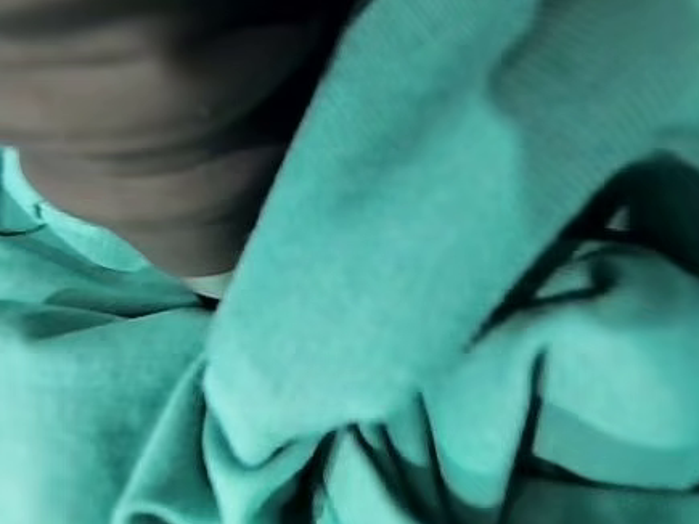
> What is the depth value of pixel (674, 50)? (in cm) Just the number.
7.0
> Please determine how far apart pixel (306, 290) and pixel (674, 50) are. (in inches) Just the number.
2.5
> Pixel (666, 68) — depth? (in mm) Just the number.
70
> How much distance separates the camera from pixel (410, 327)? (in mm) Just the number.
62
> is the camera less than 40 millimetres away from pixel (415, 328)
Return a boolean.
false
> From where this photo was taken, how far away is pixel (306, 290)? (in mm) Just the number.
64
